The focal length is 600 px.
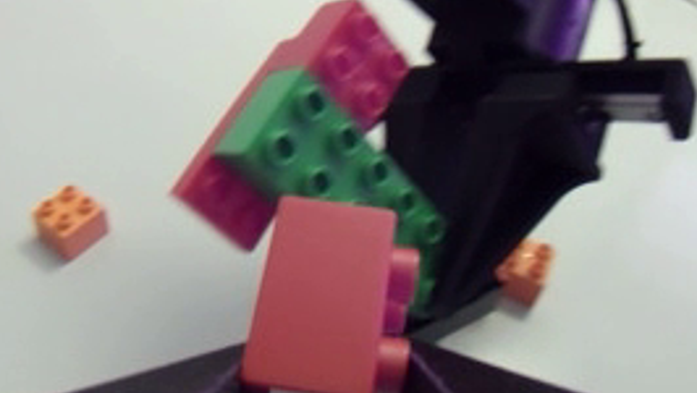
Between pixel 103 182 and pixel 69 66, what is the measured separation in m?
0.156

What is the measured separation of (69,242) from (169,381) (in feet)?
0.792

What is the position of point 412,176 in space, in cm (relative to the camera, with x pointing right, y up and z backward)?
(2.5, 0.8, -22.8)

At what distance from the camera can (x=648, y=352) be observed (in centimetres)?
30.0

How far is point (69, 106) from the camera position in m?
0.403

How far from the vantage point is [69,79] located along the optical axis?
43.1 centimetres

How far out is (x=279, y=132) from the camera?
0.160m

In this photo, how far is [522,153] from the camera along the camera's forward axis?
8.04 inches

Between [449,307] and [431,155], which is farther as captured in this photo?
[431,155]

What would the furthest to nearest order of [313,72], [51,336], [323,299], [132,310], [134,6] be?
[134,6] → [132,310] → [51,336] → [313,72] → [323,299]

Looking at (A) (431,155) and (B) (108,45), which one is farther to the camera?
(B) (108,45)

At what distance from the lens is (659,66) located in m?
0.176

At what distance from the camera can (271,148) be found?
0.519ft

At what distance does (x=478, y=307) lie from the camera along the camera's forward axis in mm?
300

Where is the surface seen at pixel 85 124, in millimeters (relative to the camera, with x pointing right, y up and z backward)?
(-185, 51, -389)

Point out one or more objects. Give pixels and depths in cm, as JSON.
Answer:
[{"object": "red brick", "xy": [318, 299], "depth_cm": 9.7}]

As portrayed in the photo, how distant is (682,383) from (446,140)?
0.202 metres
